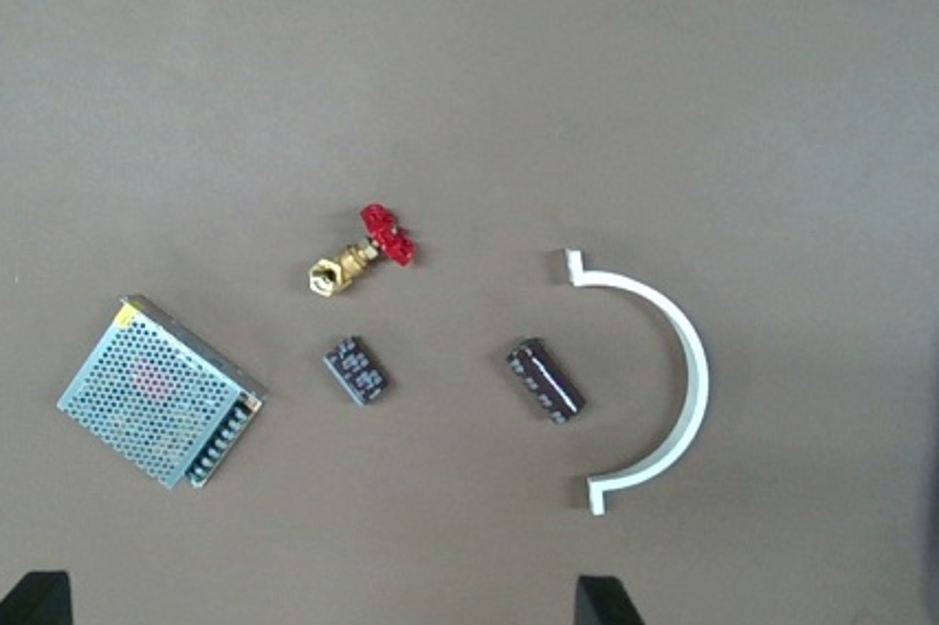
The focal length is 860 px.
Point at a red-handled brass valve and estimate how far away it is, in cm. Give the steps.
Position in the image: (333, 273)
Edges: (314, 265), (401, 229)
Apparent size = sqrt((401 - 314)**2 + (265 - 229)**2) = 94 px
Physical size ~ 6.9 cm
Depth = focal length * physical size / apparent size = 860 * 6.9 / 94 = 63.1 cm
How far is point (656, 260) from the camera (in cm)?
63.7
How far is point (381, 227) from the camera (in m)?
0.61
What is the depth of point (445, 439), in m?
0.66
